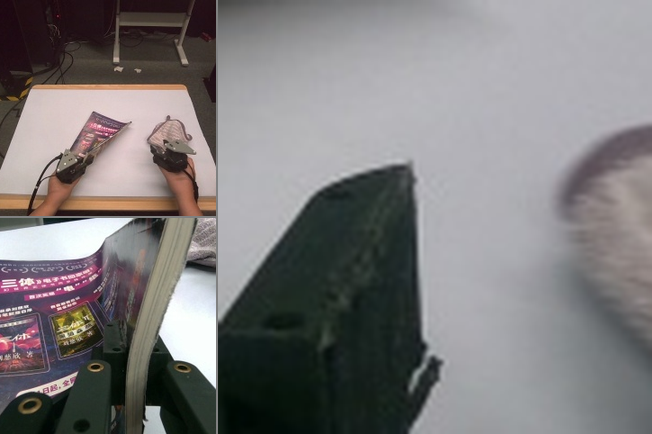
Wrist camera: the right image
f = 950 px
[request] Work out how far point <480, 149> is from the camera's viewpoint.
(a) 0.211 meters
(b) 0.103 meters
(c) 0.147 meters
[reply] (a) 0.211 meters
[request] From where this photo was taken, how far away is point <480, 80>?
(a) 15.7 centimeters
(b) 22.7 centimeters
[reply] (b) 22.7 centimeters
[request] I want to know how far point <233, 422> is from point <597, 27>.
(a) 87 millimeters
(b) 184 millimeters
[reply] (b) 184 millimeters
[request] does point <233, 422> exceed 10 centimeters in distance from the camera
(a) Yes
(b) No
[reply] (b) No
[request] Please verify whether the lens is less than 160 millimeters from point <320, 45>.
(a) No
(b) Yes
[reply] (a) No
